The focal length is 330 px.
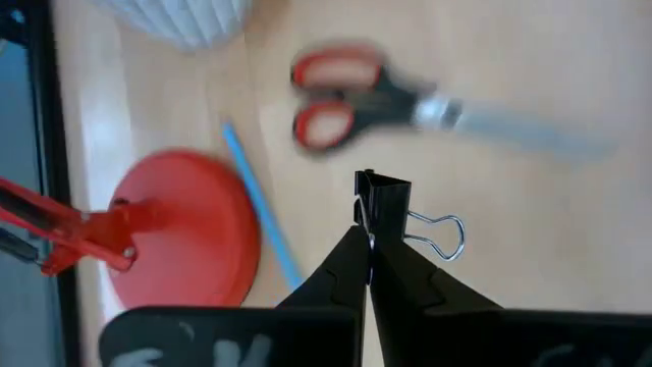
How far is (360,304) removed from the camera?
6.2 cm

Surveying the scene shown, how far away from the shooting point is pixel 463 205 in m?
0.20

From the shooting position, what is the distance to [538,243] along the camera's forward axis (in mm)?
181

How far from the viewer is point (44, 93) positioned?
1.139ft

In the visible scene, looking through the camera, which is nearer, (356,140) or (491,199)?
(491,199)

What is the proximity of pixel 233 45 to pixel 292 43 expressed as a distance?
0.06 metres

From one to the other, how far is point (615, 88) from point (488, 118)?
6.3cm

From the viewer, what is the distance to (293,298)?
6.3 cm

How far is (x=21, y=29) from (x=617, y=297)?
57.2 centimetres

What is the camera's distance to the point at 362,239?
0.314 ft

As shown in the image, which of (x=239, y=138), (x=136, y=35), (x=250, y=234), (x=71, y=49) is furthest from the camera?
(x=71, y=49)

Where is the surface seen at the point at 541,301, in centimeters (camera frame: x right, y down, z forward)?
(11.6, 6.2, 17.9)

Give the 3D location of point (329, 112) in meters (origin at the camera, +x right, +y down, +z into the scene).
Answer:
(0.000, -0.051, 0.228)

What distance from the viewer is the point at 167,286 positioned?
24.1 cm

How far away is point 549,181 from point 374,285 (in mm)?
144

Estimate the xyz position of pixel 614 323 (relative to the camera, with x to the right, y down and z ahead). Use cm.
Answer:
(2.9, 1.4, 3.4)

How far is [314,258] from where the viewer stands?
230 millimetres

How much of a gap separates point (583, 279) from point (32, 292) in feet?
1.56

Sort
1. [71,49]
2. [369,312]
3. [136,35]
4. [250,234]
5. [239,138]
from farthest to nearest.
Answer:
[71,49] → [136,35] → [239,138] → [250,234] → [369,312]

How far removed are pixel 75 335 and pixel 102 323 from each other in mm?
34

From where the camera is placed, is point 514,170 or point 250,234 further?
point 250,234

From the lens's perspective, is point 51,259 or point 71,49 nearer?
point 51,259

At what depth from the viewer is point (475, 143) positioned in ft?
0.65
